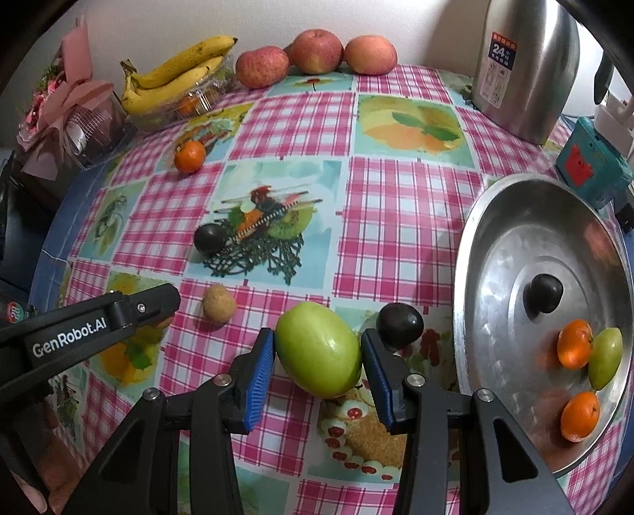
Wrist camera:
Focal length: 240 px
Operator: Work out how far the green fruit at (x=317, y=349) is from the camera's viewpoint.
Robot: Approximately 10.2 centimetres.
Operator: How broad is the green fruit at (x=317, y=349)?
Robot: Approximately 3.7 centimetres.
Operator: Please give distance of the steel bowl at (x=511, y=358) from the green fruit at (x=317, y=349).
Robot: Approximately 13.6 centimetres.
Operator: Range to the steel bowl?
Robot: Approximately 11.8 centimetres.
